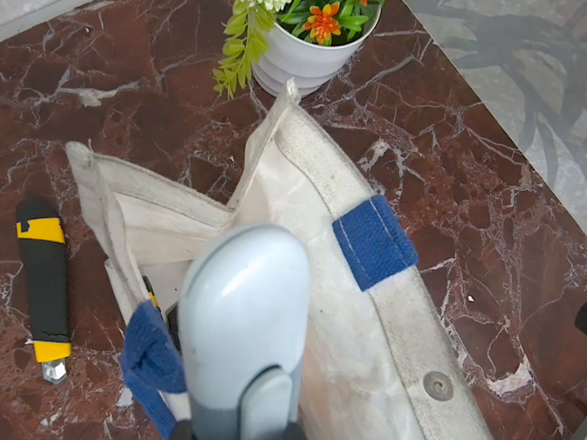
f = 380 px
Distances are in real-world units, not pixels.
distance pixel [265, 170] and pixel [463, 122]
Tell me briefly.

Straight line: 41.2 cm.

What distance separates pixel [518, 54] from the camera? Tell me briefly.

About 56.0 cm.

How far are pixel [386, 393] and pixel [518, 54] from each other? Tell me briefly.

It comes to 52.0 cm.

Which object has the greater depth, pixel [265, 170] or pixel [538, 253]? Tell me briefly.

Pixel [538, 253], I'd say.

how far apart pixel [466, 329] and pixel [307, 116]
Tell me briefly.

About 36.8 cm, straight-line.

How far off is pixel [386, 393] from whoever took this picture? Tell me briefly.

21.2 cm or so.

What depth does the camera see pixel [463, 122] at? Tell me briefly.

That's 54.5 cm.

